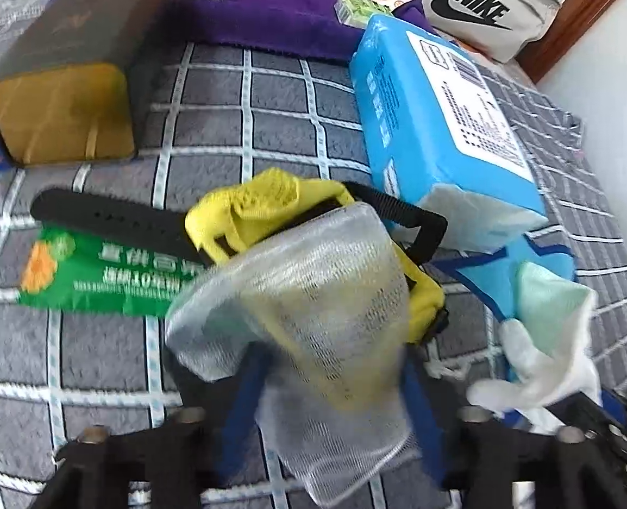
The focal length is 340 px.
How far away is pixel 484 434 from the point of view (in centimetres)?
6.5

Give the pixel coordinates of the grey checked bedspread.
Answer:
(65, 377)

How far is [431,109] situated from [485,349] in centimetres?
13.2

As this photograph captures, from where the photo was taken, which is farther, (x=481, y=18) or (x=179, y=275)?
(x=481, y=18)

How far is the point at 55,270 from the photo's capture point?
0.333 feet

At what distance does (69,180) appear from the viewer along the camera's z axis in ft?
0.424

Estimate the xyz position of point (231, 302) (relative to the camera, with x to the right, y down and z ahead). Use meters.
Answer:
(-0.026, 0.015, 0.101)

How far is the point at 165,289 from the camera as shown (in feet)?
0.388

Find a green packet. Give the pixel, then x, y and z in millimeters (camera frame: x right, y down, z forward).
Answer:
[103, 280], at (-79, 9, 108)

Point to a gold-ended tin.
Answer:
(75,67)

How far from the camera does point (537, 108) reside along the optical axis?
1.262ft

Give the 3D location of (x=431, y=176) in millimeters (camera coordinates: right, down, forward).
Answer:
(49, -33, 130)

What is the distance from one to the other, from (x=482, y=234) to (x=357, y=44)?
0.542 feet

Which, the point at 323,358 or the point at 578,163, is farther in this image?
the point at 578,163

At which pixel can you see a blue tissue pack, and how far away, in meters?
(445, 127), 0.142 meters

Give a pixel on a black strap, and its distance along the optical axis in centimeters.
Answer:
[118,214], 12.1 centimeters

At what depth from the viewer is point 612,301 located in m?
0.241

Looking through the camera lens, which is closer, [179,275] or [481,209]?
[179,275]

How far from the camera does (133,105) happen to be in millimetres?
121

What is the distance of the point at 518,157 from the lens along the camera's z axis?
160 millimetres

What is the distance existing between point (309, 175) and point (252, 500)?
157 millimetres

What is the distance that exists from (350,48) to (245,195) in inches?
6.75

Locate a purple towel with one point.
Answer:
(270, 3)
